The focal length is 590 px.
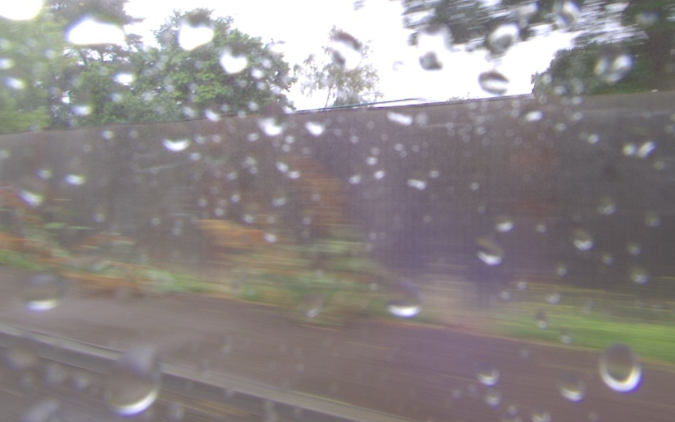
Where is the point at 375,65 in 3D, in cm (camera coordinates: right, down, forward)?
(500, -1865, 7724)

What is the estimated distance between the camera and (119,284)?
7116mm

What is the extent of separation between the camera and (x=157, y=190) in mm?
8217

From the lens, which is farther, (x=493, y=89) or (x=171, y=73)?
(x=171, y=73)

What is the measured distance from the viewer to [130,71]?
61840 millimetres

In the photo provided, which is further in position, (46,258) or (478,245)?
(46,258)

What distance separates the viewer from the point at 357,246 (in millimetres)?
6356

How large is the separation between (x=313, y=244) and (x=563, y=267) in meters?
2.74

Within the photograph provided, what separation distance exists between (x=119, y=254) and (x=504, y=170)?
18.9ft

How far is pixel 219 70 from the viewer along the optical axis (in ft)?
212

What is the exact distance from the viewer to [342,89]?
247 ft

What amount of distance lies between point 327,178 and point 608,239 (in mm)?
2972

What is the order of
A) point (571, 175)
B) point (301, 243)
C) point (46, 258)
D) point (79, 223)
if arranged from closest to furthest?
1. point (571, 175)
2. point (301, 243)
3. point (46, 258)
4. point (79, 223)

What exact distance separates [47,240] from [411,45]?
29.8ft

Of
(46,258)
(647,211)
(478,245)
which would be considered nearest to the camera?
(647,211)

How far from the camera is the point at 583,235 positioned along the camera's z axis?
5006mm

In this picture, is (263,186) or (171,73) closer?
(263,186)

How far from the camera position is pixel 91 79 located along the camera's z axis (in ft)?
180

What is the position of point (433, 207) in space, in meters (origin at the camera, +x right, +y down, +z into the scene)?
(0.96, -0.04, 5.81)

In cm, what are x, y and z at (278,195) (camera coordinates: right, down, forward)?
(-68, -18, 701)

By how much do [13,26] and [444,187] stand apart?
1465 cm

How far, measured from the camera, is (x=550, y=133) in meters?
5.14

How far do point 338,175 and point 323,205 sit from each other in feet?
1.72
